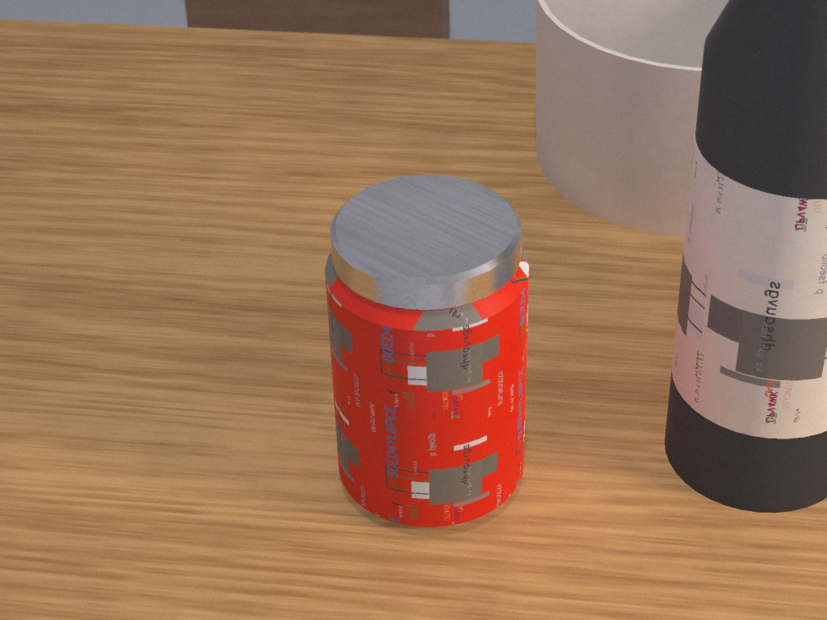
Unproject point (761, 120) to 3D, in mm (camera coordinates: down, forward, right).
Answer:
(-64, 528, 117)

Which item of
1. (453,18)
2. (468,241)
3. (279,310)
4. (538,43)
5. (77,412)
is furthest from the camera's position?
(453,18)

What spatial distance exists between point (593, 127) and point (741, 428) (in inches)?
8.47

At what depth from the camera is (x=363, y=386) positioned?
586 mm

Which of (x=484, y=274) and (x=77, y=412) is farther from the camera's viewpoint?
(x=77, y=412)

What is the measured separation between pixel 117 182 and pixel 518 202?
0.698ft

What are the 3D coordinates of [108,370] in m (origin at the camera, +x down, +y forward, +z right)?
(0.028, 0.710, -0.138)

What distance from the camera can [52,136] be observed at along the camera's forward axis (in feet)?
2.864

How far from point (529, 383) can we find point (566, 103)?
0.524 ft

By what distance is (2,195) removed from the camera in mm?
826

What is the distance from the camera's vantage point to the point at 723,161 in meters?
0.549

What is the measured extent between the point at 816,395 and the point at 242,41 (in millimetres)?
486

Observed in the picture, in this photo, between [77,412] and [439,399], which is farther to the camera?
[77,412]

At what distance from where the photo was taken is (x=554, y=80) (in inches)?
30.80

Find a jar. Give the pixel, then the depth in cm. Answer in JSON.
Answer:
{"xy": [428, 348], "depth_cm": 56.4}

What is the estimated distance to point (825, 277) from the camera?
0.558 m

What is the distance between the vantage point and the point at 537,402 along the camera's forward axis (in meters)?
0.686

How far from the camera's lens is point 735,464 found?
618 mm
